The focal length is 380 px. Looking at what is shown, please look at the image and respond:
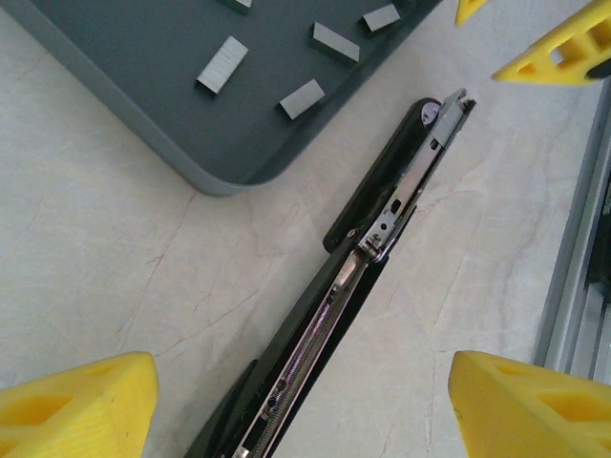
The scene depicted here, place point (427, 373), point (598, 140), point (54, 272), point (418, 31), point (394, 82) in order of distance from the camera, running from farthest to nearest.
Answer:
point (598, 140), point (418, 31), point (394, 82), point (427, 373), point (54, 272)

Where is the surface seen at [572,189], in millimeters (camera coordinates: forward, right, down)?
(356, 261, -39)

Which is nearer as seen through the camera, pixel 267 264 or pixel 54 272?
pixel 54 272

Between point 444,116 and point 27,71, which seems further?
point 444,116

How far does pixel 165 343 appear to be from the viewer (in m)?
0.170

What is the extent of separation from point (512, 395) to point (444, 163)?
237 mm

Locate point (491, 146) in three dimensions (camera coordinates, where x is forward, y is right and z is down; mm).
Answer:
(310, 159, -70)

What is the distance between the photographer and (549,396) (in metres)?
0.069

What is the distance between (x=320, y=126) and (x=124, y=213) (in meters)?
0.112

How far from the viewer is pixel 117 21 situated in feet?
0.606

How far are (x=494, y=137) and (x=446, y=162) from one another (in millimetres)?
70

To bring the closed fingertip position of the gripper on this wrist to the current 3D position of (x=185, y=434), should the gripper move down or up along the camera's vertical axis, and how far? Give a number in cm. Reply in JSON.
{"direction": "down", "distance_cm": 5.6}

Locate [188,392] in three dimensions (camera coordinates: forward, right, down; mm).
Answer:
(170, -51, 74)

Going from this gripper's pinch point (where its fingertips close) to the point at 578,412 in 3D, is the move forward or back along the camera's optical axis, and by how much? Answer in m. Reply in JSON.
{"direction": "back", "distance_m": 0.023}

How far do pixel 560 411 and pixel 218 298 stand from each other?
145mm

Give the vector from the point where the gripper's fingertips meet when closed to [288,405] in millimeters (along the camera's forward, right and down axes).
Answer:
(71, -6, 42)

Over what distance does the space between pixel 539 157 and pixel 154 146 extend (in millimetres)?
334

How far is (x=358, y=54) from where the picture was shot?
247mm

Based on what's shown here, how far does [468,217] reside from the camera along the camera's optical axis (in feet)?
0.917

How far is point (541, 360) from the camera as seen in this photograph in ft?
0.939

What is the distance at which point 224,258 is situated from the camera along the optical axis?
0.190m

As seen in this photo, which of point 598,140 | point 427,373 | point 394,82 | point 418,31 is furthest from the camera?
point 598,140

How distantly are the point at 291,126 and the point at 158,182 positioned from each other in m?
0.084

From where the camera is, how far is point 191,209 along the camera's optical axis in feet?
0.613

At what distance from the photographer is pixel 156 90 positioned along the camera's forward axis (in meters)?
0.187

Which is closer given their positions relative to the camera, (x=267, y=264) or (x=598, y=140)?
(x=267, y=264)

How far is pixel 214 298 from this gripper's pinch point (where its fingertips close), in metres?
0.100
